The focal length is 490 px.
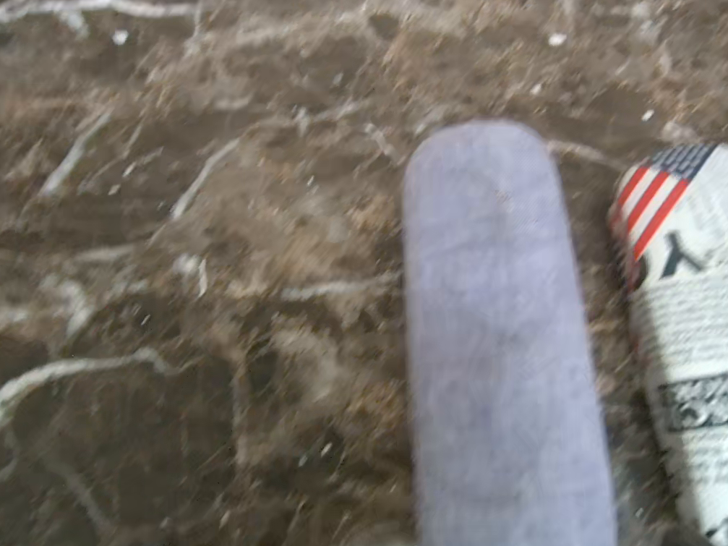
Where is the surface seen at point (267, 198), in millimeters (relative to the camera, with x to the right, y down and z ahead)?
(-39, -29, 212)

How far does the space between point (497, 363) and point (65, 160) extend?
19.3 cm

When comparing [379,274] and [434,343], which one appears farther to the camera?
[379,274]

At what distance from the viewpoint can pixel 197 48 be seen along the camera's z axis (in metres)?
0.24

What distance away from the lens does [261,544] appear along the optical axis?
172 millimetres

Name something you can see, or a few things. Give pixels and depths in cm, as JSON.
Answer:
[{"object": "lavender eyeglass case", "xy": [502, 373], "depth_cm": 15.1}]

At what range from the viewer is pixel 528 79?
8.95 inches

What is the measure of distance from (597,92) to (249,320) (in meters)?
0.19

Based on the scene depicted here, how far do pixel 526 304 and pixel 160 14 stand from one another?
211mm

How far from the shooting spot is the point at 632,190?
0.18 meters

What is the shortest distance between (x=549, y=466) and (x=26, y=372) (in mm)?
187

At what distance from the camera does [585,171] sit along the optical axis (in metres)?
0.21

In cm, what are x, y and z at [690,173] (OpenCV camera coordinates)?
(12.7, -3.6, 17.5)

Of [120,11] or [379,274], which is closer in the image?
[379,274]

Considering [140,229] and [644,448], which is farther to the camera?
[140,229]

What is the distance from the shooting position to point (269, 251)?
0.671 ft

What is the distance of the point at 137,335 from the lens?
0.20 metres

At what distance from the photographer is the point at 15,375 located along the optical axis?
193 millimetres
